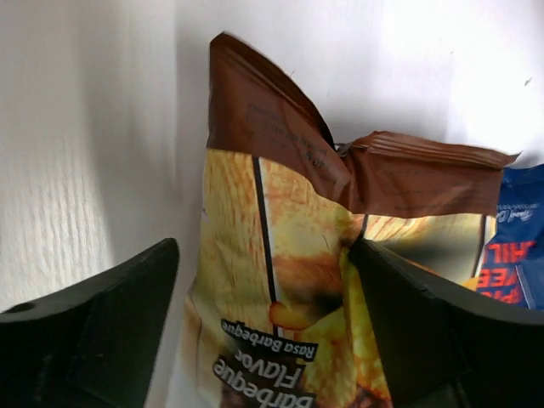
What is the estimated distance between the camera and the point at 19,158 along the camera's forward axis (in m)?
0.138

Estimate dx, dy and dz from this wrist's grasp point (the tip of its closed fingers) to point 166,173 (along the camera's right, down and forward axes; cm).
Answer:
(-5.0, -3.5, 1.1)

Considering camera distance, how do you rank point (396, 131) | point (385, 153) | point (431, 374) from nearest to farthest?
point (431, 374), point (385, 153), point (396, 131)

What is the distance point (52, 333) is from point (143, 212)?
100 mm

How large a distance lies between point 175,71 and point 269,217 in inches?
3.51

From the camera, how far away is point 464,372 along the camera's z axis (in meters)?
0.069

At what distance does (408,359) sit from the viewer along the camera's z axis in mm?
97

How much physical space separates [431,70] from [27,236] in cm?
23.4

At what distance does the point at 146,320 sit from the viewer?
0.368 feet

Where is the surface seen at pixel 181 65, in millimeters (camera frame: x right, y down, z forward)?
(-43, -66, 152)

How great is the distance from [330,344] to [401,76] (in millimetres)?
158

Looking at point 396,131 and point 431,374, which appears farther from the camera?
point 396,131

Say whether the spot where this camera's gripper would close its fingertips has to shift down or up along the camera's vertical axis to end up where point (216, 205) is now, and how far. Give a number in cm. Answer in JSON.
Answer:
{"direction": "up", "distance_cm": 2.0}

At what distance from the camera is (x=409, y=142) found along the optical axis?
142 millimetres

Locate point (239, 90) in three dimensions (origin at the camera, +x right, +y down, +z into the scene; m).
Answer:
(-0.011, -0.037, 0.106)

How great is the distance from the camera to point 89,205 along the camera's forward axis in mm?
151

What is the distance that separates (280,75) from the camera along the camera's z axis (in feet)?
0.363

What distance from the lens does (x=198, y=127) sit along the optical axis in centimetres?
16.1

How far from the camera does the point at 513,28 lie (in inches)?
8.55

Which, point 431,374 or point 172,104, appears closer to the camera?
point 431,374

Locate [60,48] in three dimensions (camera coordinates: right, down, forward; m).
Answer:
(-0.088, -0.066, 0.135)

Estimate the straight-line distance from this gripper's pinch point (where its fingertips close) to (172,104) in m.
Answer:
0.082

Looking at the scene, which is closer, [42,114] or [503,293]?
[42,114]

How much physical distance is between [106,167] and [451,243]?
6.13 inches

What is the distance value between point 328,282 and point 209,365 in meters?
0.053

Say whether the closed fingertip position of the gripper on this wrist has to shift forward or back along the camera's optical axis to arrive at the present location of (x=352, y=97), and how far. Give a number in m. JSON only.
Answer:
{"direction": "forward", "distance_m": 0.037}

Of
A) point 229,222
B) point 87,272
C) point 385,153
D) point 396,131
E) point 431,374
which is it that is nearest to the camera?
point 431,374
